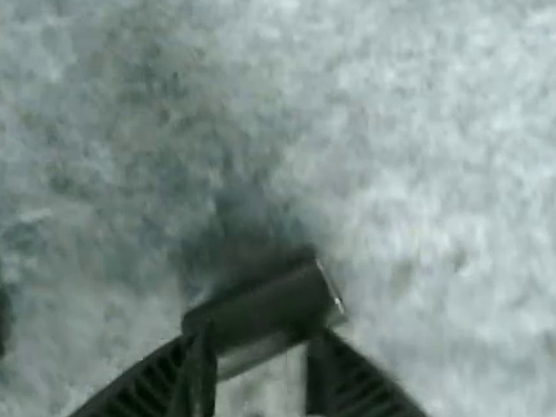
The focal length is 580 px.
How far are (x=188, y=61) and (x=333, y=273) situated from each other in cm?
5.7

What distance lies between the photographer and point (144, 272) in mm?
131

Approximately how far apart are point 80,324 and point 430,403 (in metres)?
0.081

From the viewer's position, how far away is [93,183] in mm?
131

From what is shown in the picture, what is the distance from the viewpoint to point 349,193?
0.425ft

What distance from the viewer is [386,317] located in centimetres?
12.9

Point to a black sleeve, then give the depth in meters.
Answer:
(267, 309), 0.122 meters

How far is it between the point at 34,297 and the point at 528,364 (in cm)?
11.2

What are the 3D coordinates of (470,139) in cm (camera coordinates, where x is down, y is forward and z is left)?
(-1.5, 12.9, -4.2)

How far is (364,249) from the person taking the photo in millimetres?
129

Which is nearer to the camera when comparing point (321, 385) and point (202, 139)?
point (321, 385)

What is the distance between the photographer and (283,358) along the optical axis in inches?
5.10

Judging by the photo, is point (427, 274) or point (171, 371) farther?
point (427, 274)

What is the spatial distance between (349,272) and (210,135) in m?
0.044

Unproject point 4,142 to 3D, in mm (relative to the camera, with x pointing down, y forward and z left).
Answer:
(-15, 132, 62)

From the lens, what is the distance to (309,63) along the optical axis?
0.130 m

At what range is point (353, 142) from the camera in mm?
130

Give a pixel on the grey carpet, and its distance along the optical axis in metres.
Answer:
(478, 122), 0.129 metres
